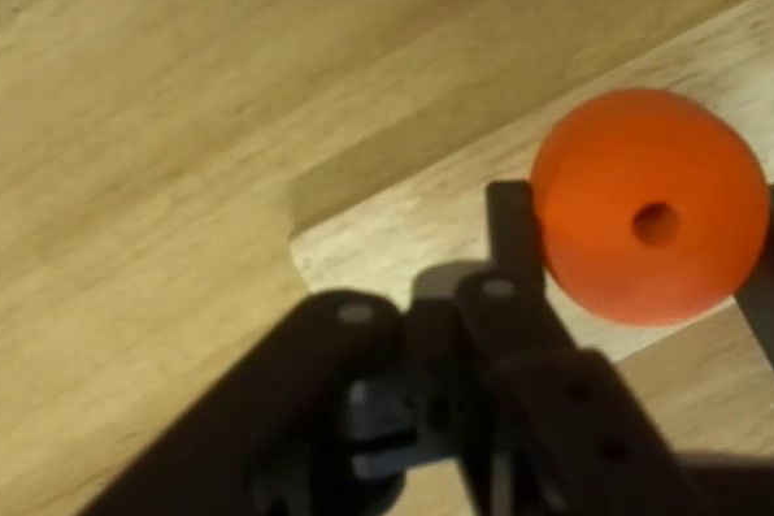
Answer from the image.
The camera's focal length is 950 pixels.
Question: Compared to 0.06 metres, is the orange disc wider? Write 1 for yes and 0 for no.
Answer: 0

Question: Checking: how far is the wooden rack from my camera right now?
Answer: 0.189 metres

Question: distance the wooden rack at pixel (394,222) and the orange disc at pixel (626,156)
Answer: 0.059 metres

